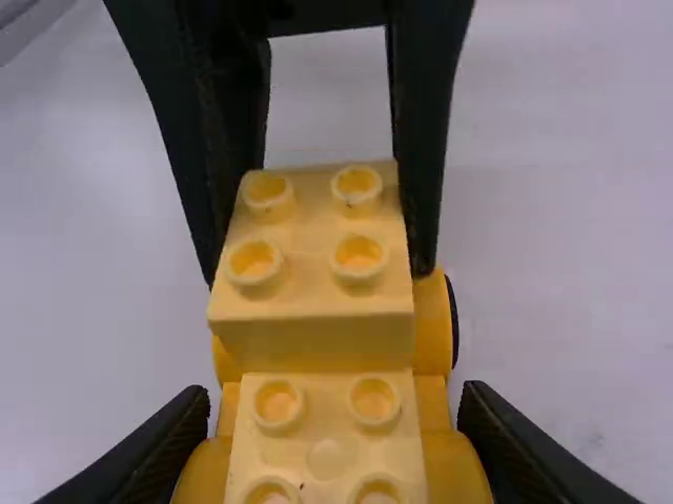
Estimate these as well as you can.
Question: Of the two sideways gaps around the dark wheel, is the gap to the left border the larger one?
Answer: Yes

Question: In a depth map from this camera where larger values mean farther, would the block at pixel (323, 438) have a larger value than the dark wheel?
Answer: No

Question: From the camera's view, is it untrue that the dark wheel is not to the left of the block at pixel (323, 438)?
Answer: No

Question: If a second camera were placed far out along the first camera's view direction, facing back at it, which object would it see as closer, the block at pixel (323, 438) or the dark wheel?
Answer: The dark wheel

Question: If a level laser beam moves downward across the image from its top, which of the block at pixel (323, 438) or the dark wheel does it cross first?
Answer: The dark wheel

